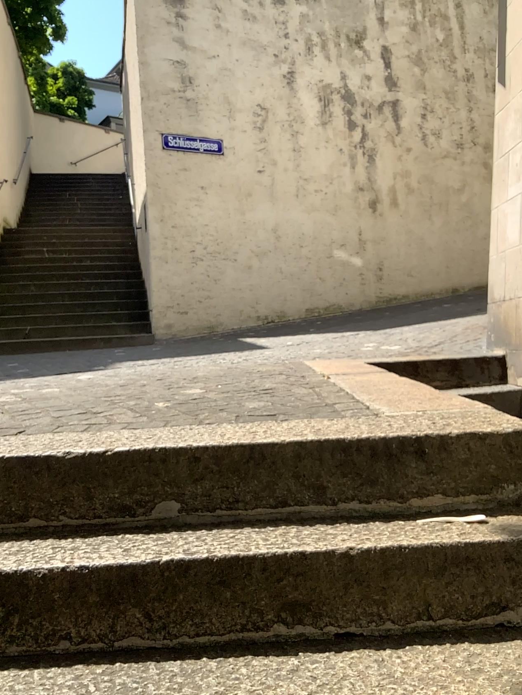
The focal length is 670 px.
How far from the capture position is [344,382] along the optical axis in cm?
247

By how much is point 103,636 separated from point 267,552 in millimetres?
373

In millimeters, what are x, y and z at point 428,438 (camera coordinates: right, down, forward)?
(407, 221, 1612)

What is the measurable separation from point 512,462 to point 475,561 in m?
0.33

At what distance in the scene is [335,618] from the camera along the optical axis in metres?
1.37

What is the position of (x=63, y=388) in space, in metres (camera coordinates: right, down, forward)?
(-0.79, 0.17, 2.68)

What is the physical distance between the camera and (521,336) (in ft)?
12.1

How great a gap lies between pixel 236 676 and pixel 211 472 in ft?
1.64

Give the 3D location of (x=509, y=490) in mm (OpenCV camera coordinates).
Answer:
(605, 350, 1614)

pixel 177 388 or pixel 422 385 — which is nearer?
pixel 422 385

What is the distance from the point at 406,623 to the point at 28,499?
3.03 feet

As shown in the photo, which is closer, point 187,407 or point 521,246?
point 187,407

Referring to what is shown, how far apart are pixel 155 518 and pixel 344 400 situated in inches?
30.9

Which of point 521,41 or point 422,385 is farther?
point 521,41

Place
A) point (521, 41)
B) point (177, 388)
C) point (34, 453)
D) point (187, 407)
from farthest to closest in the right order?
point (521, 41)
point (177, 388)
point (187, 407)
point (34, 453)

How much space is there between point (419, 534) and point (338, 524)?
189 mm

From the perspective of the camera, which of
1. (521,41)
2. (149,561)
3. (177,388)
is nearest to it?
(149,561)

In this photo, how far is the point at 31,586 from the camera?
1360mm

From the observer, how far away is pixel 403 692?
114 centimetres

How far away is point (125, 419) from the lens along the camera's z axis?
2030 millimetres

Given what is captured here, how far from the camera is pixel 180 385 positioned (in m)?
2.68

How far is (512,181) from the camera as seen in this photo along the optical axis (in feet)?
12.3

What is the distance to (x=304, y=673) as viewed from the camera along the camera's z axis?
3.99 feet
